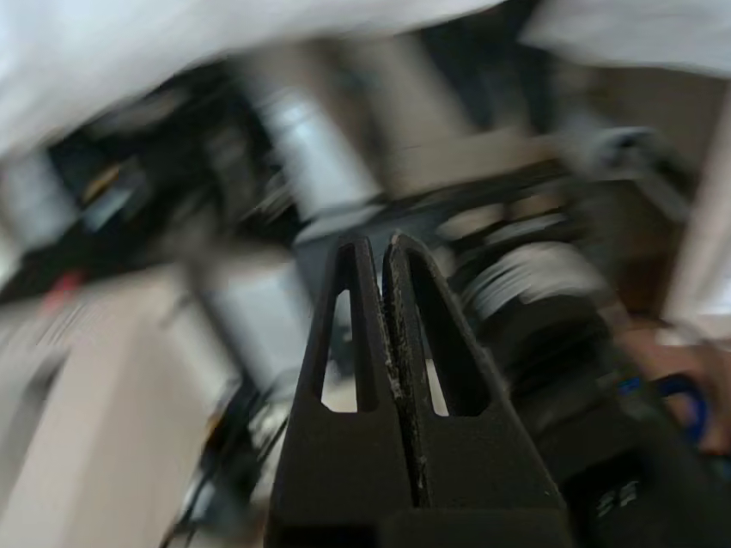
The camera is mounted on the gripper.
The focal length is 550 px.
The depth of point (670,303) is 24.7 inches.
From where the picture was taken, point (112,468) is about 11.5 inches away.
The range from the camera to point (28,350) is 14.5 inches.
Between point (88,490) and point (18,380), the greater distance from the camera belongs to point (18,380).
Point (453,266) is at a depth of 15.4 inches.
